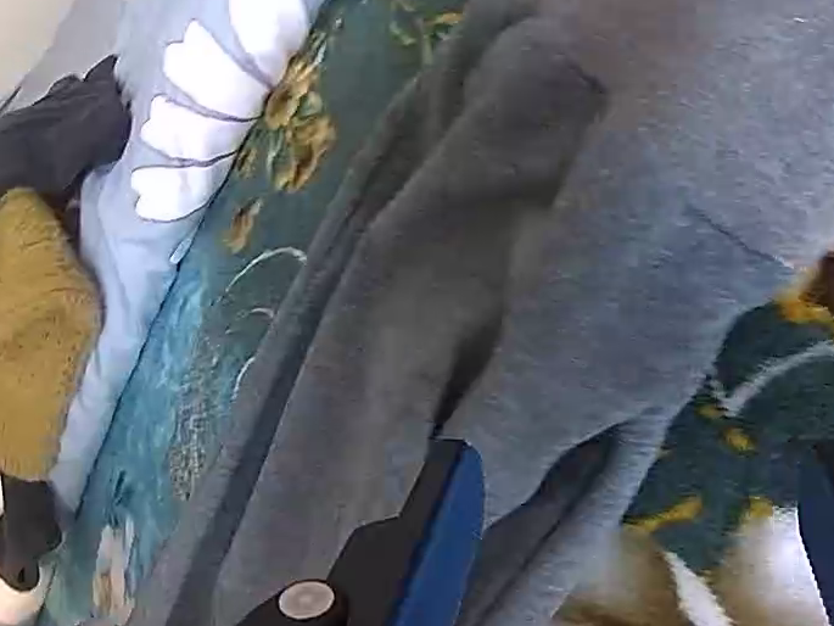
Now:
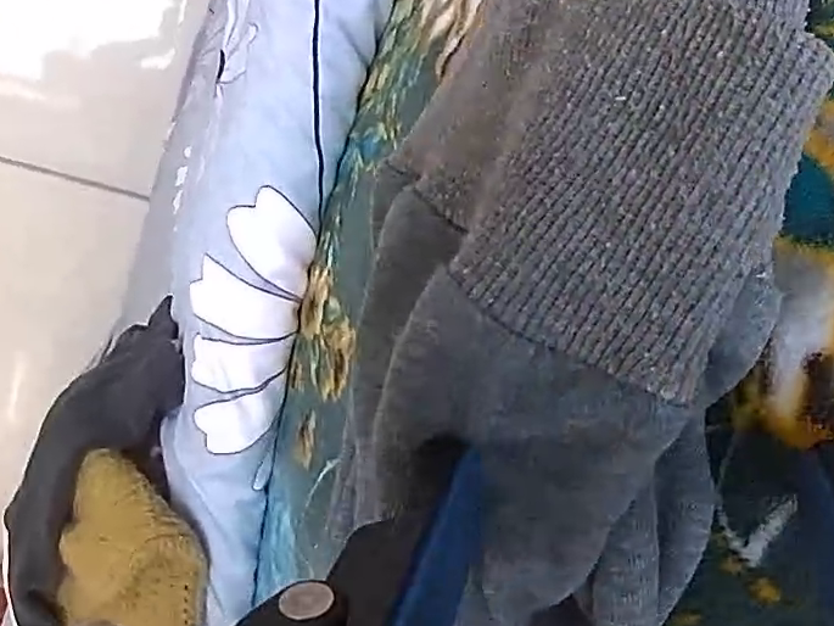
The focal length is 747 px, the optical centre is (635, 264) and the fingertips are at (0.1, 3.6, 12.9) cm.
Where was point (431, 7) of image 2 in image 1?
out of view
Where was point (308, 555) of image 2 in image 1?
[216, 340]
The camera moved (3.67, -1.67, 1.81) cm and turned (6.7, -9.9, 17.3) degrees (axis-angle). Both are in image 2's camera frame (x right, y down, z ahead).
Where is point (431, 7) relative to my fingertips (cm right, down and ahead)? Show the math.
Same point in image 1: out of view, so can't triangulate
Depth ≈ 30.5 cm
Right of the camera ≈ -8.9 cm
Down from the camera ≈ -11.3 cm
Offset = (right, down, depth) - fingertips = (-8.9, -11.3, 30.5) - (0.1, 3.6, 12.9) = (-9.0, -14.9, 17.6) cm
If I closed now, would that point be between the fingertips? no
